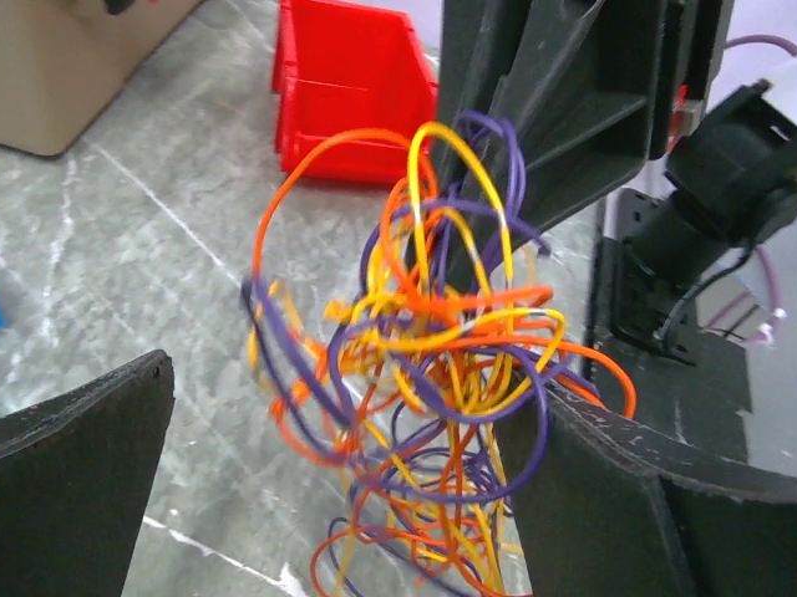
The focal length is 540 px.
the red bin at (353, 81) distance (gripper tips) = 0.45m.
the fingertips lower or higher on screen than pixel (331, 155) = Lower.
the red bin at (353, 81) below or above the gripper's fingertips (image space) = Above.
